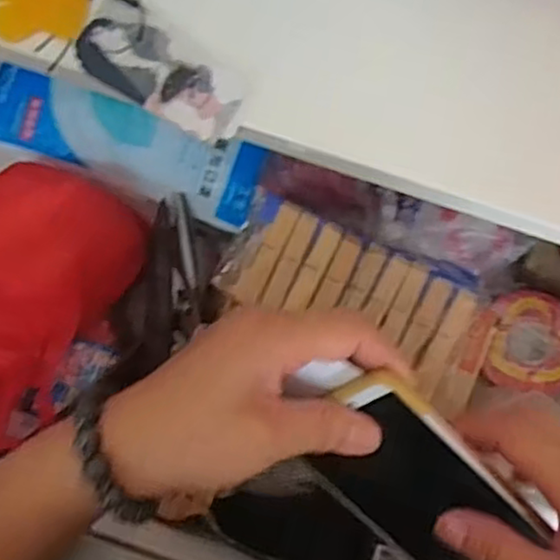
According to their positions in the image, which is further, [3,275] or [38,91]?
[38,91]

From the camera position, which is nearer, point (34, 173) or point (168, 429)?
point (168, 429)

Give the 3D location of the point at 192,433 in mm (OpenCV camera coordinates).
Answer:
(-33, 59, 267)

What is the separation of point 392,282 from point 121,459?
209mm

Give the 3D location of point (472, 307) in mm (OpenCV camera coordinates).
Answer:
(118, 17, 415)

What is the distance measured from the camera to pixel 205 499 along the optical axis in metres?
0.437

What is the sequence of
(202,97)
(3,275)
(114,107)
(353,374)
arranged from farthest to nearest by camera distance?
(114,107) > (3,275) > (202,97) > (353,374)

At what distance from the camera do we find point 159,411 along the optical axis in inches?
10.83

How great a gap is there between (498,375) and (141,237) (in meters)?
0.277

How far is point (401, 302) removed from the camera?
41.7 cm

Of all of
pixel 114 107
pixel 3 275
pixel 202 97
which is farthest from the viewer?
pixel 114 107

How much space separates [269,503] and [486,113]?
1.021ft

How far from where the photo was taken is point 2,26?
0.385 metres

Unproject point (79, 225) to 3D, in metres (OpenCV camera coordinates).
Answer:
(-0.126, -0.034, 0.436)

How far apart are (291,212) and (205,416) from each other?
19.0cm

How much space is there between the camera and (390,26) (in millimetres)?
452

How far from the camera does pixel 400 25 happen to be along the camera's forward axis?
1.488ft

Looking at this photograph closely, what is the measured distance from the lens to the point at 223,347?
0.919ft

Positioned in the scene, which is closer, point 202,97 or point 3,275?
point 202,97

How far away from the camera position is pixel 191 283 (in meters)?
0.478

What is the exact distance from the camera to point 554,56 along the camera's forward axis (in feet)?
1.525

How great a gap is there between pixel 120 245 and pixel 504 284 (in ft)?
0.934

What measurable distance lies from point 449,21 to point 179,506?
0.366 m
